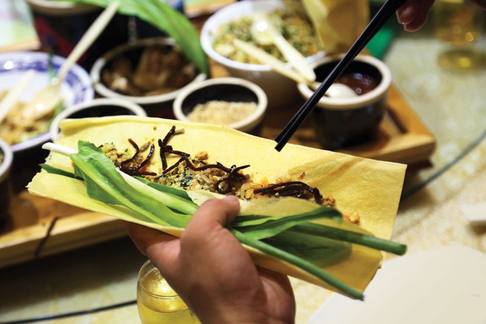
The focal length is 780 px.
* **gripper opening for the bowl of brown sauce @ column 353, row 109:** 10.1 cm
* **max dimension of the bowl of crushed peanuts @ column 223, row 103:** 9.2 cm
* **the dark glazed bowl @ column 96, row 112 estimated length:** 8.8 cm
